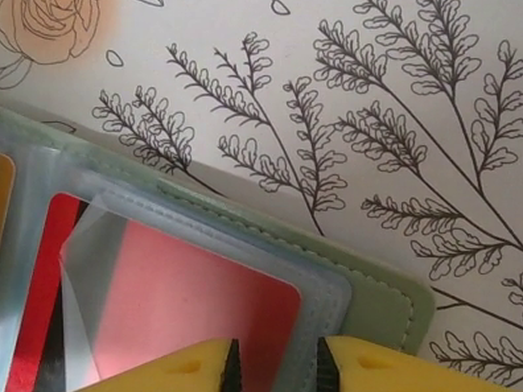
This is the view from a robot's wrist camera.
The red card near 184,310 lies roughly 2.2cm from the fingertips.
